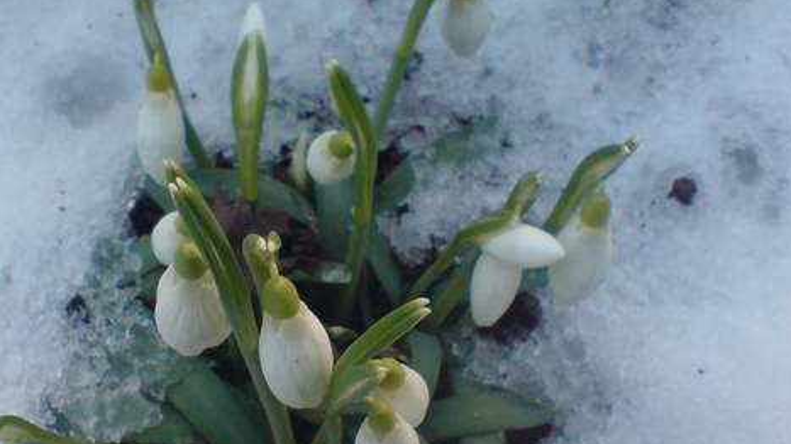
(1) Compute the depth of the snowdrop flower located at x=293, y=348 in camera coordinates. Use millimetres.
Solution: Roughly 278mm
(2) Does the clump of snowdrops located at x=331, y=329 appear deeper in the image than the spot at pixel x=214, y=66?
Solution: No
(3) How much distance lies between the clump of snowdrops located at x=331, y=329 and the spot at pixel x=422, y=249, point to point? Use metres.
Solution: Roughly 0.053m
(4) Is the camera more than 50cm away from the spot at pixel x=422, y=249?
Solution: No
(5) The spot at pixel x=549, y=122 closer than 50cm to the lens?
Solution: Yes
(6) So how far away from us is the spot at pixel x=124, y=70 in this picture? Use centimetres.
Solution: Roughly 40.7cm
